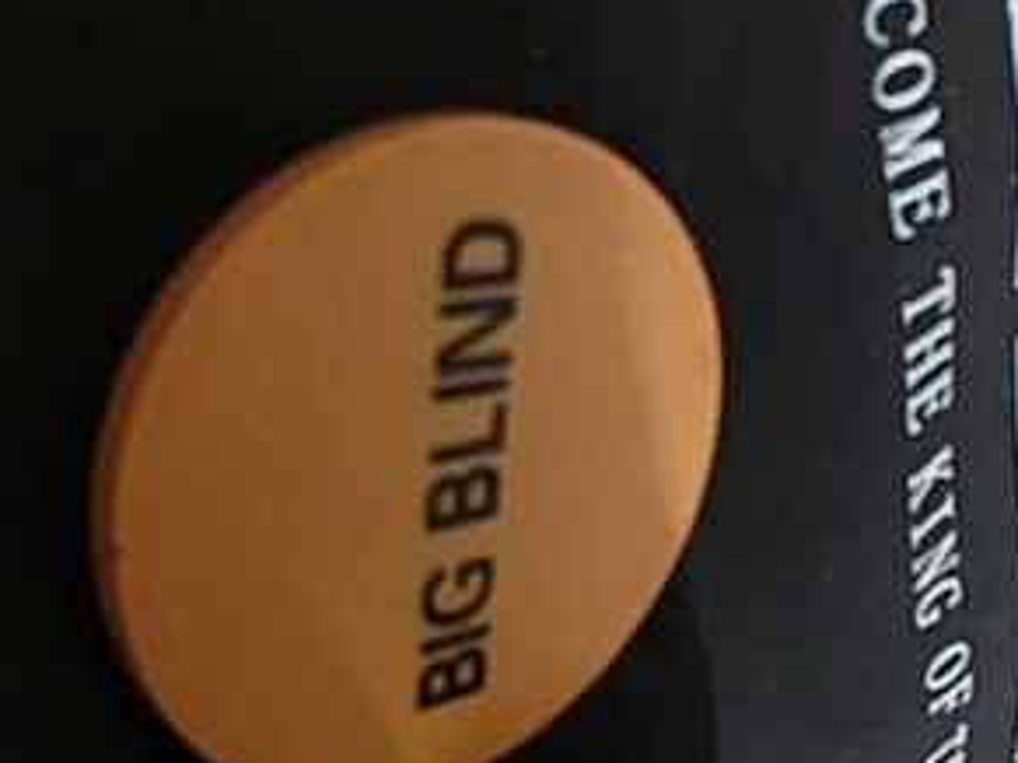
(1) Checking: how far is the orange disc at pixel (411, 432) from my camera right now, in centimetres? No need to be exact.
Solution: 7
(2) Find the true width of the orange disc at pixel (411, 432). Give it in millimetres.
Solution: 47
